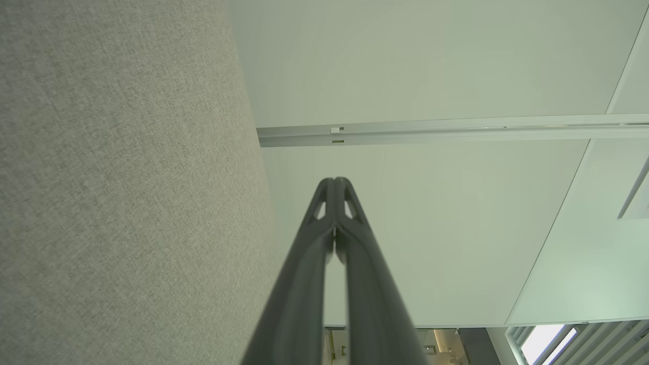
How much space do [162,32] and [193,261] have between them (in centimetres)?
19.4

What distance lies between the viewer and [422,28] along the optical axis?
22.06 inches

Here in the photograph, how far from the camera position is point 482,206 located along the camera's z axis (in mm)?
795

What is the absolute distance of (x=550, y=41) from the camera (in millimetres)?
552

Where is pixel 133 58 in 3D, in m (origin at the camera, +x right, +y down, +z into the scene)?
(-0.129, -0.083, 0.167)

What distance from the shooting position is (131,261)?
171 millimetres

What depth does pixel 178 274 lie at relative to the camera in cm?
21.6

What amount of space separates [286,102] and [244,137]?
14.63 inches

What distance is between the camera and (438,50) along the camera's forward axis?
1.904 feet

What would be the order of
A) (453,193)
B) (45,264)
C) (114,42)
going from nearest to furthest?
(45,264) < (114,42) < (453,193)

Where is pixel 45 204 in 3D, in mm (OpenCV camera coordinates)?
(-135, 11, 120)

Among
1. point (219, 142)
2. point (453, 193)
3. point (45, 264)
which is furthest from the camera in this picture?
point (453, 193)

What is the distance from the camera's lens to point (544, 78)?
596mm

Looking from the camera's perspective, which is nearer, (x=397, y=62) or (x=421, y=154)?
(x=397, y=62)

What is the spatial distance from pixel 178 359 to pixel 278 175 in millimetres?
654

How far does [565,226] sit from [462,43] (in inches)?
27.98

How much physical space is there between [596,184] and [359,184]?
713 mm

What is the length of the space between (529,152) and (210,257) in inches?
32.53

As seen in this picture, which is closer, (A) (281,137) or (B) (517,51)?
(B) (517,51)

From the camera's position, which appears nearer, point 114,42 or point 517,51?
point 114,42

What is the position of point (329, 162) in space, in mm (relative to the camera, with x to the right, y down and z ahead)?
(16, -64, 801)

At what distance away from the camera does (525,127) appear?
2.209 ft

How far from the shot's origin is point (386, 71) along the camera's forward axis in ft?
2.060
